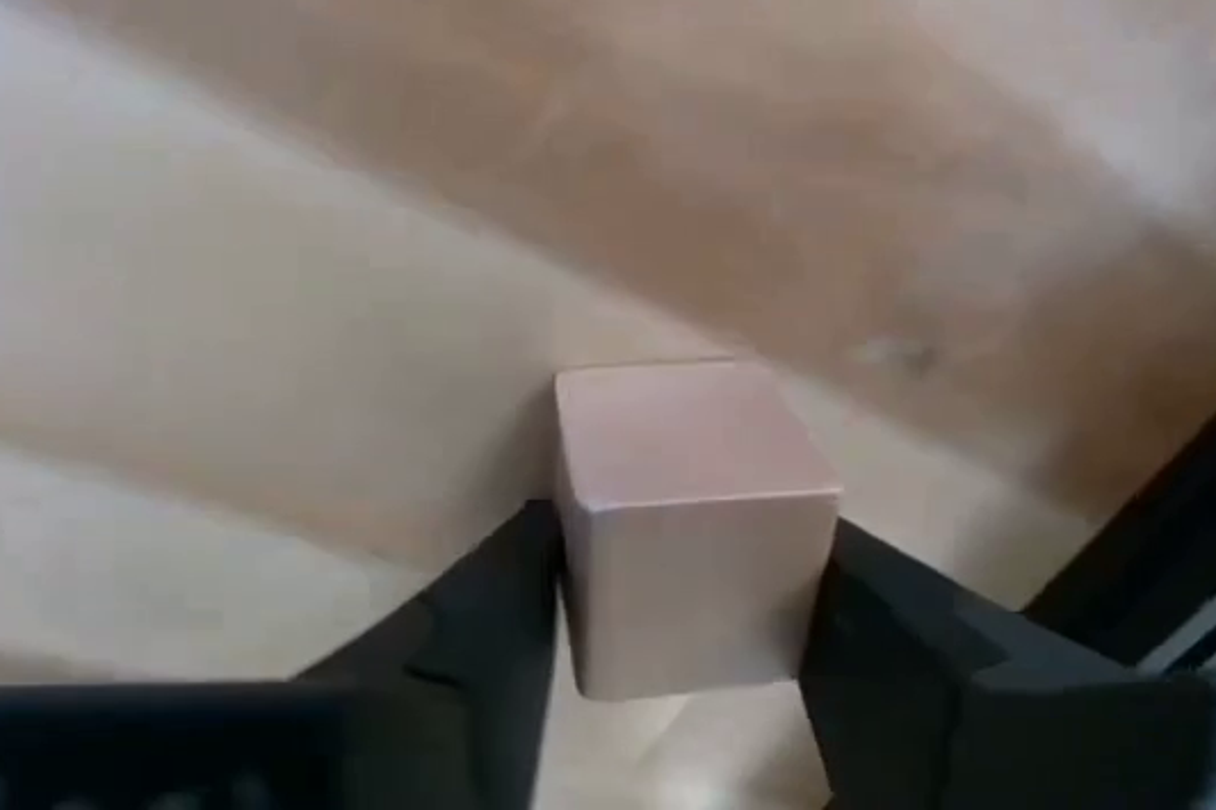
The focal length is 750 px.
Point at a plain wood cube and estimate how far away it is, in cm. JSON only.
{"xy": [696, 482], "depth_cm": 8.2}
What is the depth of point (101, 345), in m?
0.090
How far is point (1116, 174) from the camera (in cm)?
9.9
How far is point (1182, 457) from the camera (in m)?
0.126
